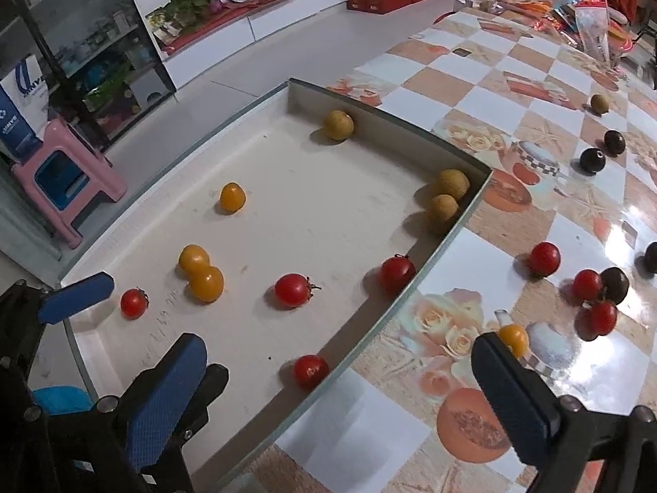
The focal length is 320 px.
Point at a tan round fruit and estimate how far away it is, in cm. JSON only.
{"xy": [452, 182], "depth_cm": 19.9}
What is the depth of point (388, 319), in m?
0.174
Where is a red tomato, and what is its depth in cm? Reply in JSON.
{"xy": [312, 370], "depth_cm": 15.1}
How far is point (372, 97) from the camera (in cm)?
29.6
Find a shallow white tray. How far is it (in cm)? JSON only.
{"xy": [326, 209], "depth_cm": 22.4}
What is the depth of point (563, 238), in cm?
19.4
